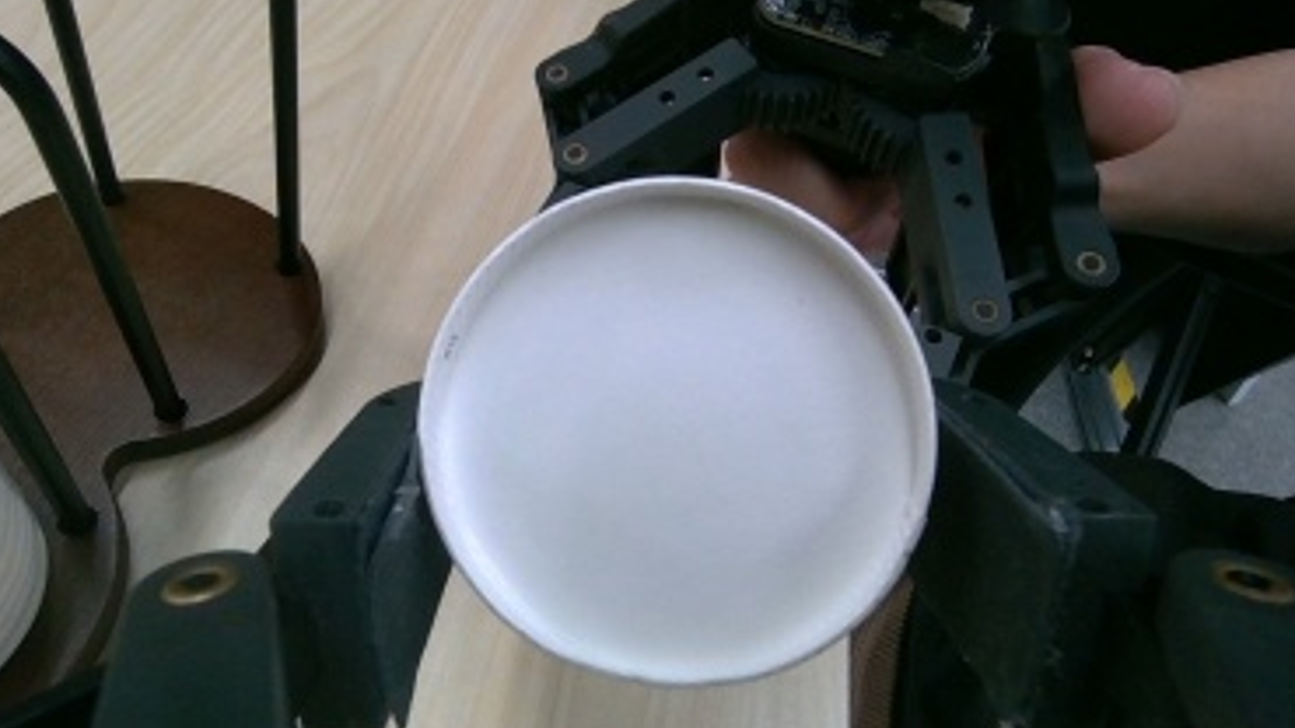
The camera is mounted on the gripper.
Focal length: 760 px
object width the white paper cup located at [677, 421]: 55 mm
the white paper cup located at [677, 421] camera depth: 84 mm
